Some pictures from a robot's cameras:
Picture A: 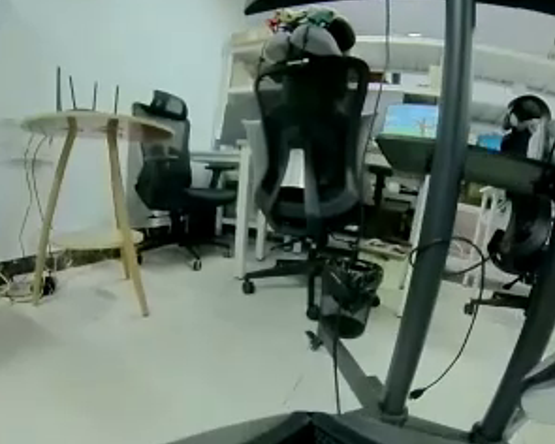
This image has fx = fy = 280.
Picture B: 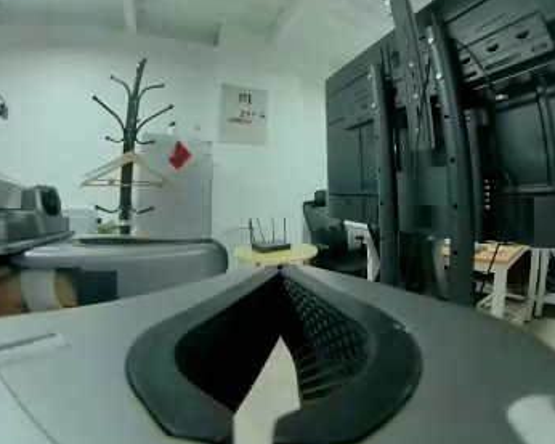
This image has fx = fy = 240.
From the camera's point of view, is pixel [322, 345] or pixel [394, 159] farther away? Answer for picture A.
pixel [322, 345]
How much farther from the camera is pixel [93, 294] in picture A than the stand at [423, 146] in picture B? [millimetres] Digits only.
643
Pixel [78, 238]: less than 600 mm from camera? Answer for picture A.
no
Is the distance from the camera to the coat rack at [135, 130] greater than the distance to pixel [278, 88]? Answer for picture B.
no
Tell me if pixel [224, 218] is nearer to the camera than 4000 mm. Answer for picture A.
yes
